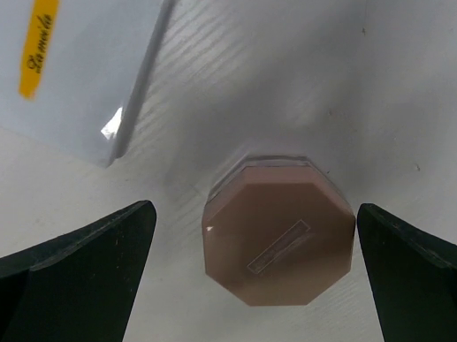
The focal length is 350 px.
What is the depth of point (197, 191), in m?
0.163
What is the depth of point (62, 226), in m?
0.168
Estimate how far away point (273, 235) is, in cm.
14.0
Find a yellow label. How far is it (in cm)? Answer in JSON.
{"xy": [39, 44], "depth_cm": 12.8}
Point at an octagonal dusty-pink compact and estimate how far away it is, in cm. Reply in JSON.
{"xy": [280, 245], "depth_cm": 14.2}
